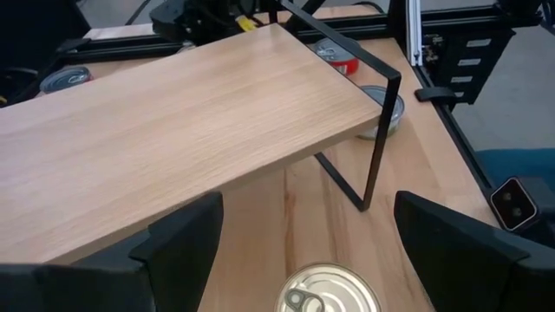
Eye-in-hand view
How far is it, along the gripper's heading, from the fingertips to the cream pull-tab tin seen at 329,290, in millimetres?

85 mm.

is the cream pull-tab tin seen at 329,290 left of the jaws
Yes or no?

No

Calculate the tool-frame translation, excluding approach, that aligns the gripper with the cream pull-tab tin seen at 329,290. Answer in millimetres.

31 mm to the right; 127 mm down.

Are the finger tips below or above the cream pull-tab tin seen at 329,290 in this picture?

Above.

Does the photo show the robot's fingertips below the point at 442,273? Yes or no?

No.

